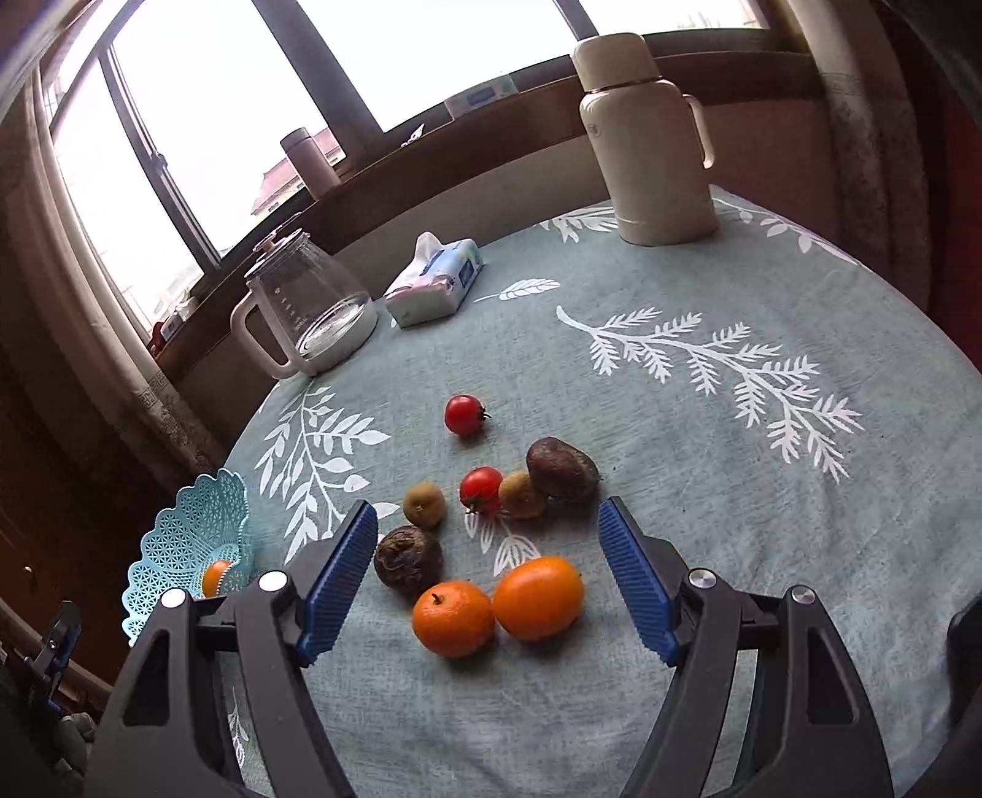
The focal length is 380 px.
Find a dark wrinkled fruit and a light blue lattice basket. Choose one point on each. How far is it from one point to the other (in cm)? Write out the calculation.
Dark wrinkled fruit: pixel (560, 469), depth: about 18.2 cm
Light blue lattice basket: pixel (202, 530), depth: about 31.6 cm
Offset across the image: about 36.8 cm
Depth offset = 31.6 - 18.2 = 13.4 cm
Straight-line distance = sqrt(offset across the image^2 + depth offset^2) = sqrt(36.8^2 + 13.4^2) = 39.2 cm
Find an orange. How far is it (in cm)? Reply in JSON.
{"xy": [540, 596], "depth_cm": 14.2}
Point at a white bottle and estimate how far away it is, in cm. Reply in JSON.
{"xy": [642, 134], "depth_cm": 27.8}
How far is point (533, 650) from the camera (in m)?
0.147
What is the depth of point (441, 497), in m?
0.230
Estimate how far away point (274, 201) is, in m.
0.719
